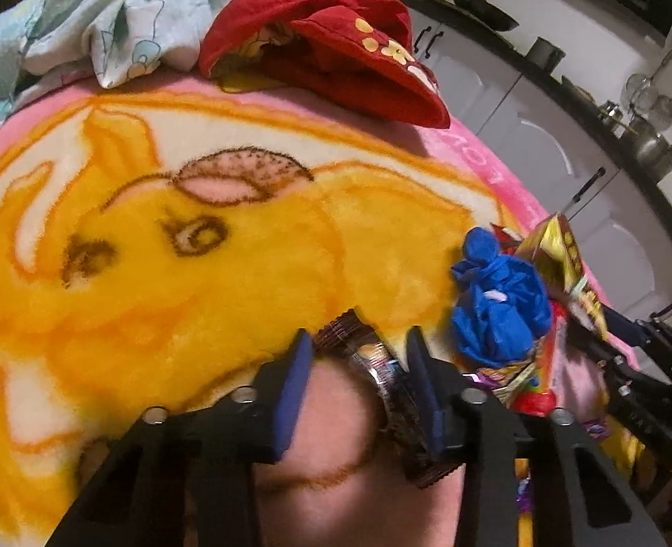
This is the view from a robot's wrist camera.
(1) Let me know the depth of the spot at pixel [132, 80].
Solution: The distance between the lens and the spot at pixel [132, 80] is 17.9 centimetres.
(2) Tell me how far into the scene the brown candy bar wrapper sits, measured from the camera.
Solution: The distance from the camera to the brown candy bar wrapper comes out to 10.9 centimetres.
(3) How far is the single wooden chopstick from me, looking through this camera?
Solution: I don't see any single wooden chopstick in this image.
